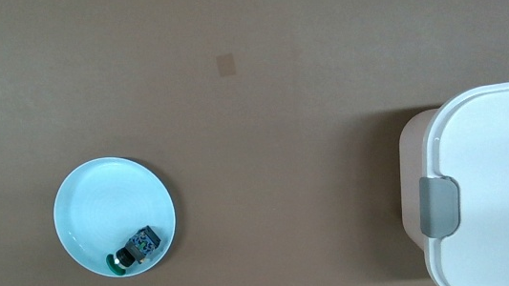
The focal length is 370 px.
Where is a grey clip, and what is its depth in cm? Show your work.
Pixel: (439, 205)
Endpoints: (439, 177), (439, 238)
Size in pixels = 238 - 177 = 61 px
Real size ≈ 6.4 cm
Distance = focal length * real size / size in pixels = 370 * 6.4 / 61 = 38.8 cm
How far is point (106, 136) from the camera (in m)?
0.553
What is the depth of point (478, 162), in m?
0.370
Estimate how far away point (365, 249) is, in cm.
55.3
